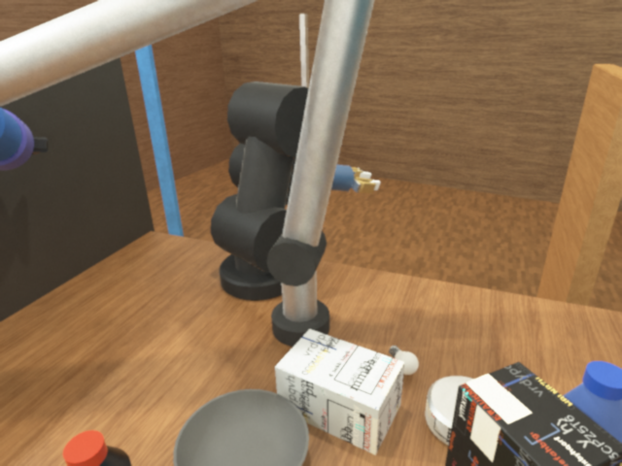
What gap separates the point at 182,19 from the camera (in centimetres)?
42.1

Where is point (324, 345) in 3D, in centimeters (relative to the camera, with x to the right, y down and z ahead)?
(1.6, 13.8, 53.2)

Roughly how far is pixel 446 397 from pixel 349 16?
0.430 m

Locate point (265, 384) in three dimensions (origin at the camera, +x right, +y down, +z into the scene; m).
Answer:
(-0.059, 0.200, 0.568)

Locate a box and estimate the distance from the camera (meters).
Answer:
[342, 388], 0.467 meters

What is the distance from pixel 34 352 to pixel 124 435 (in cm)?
23.9

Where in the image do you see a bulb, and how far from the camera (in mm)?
(405, 357), 567 mm

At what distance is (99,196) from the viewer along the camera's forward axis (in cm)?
85.4

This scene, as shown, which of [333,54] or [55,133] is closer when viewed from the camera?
[333,54]

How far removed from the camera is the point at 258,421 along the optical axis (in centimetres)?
50.7

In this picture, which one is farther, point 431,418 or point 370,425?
point 431,418

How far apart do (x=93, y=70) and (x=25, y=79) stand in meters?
0.428

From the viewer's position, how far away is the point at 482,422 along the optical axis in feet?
1.093

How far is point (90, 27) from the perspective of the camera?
1.340 ft

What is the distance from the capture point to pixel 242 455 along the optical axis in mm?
471

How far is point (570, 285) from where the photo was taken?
134.3 centimetres

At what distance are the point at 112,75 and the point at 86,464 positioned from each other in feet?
2.401

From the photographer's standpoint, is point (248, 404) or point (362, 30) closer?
point (362, 30)

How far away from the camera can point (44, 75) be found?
42.4cm
